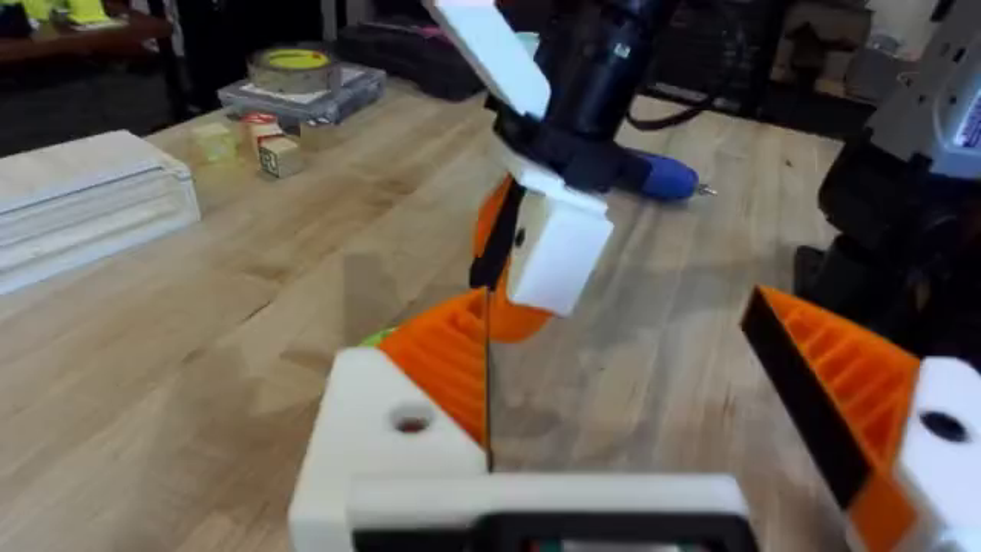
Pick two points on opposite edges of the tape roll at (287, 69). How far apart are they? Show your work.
True size: about 10.2 cm
Opposite edges: (249, 70), (334, 70)
Size in the image = 334 - 249 = 85 px
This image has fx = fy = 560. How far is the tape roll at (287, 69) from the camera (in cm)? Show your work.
Depth = focal length * true size / size in the image = 560 * 10.2 / 85 = 67.2 cm
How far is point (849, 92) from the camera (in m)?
1.676
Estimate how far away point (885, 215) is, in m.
0.372
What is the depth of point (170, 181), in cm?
47.9
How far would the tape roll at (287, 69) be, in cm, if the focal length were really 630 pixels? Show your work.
Depth = focal length * true size / size in the image = 630 * 10.2 / 85 = 75.6 cm
